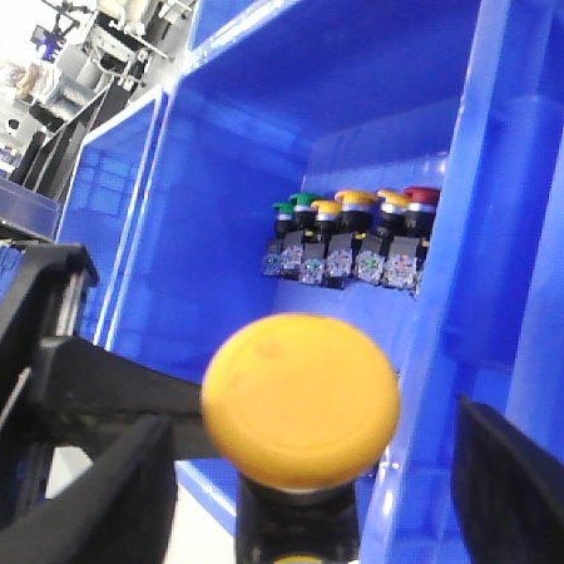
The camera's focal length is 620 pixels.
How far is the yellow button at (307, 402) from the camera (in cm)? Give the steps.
Physical span: about 3.2 cm
Endpoints: (203, 402), (397, 402)
Apparent span = 397 - 203 = 194 px
Distance from the camera = focal length * physical span / apparent span = 620 * 3.2 / 194 = 10.2 cm
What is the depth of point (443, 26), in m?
0.387
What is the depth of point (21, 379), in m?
0.170
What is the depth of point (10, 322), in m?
0.170
